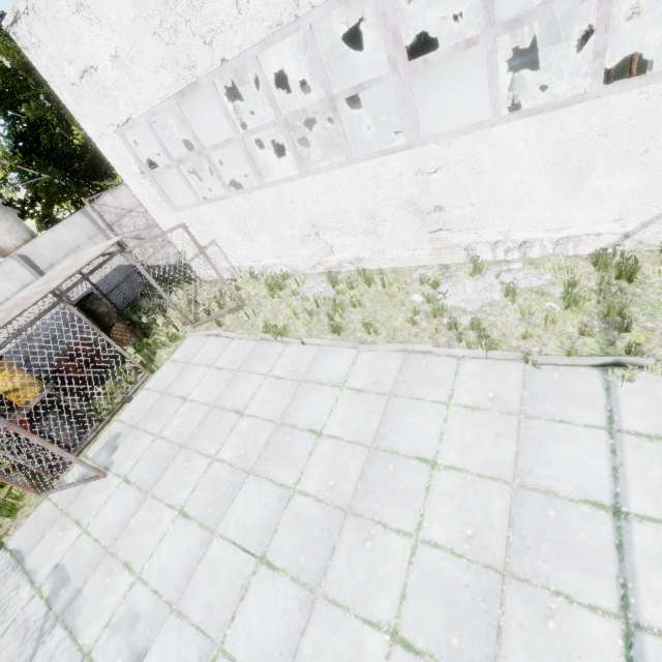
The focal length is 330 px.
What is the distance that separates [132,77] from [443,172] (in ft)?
24.4

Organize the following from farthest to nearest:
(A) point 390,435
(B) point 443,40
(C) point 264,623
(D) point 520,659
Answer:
(B) point 443,40, (A) point 390,435, (C) point 264,623, (D) point 520,659

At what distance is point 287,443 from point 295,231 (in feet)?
18.8

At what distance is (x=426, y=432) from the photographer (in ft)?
16.8

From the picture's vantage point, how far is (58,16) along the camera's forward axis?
289 inches

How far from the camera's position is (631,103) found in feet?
15.4

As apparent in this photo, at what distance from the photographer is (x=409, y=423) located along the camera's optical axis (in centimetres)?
534

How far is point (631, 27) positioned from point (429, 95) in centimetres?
1281

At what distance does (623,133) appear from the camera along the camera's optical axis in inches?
196

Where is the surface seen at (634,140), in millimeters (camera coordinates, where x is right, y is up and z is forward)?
(4557, 2865, 4969)

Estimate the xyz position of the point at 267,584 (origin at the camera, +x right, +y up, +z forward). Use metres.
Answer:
(-0.86, -3.42, 4.46)

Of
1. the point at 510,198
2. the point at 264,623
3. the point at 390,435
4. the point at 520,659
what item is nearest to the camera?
the point at 520,659

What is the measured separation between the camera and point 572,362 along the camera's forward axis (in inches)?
194

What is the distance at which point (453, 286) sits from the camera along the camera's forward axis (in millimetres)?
7023

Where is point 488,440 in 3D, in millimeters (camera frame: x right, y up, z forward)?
(2225, -1539, 4668)

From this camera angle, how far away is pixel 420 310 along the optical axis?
6.96 metres

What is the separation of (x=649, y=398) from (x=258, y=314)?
25.6 feet

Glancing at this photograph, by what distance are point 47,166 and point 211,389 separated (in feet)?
46.6

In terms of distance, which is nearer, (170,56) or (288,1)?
(288,1)

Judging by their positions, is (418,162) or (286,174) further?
(286,174)

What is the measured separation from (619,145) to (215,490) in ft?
28.3

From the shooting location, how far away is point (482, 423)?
4.86 meters

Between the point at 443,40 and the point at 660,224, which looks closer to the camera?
the point at 660,224
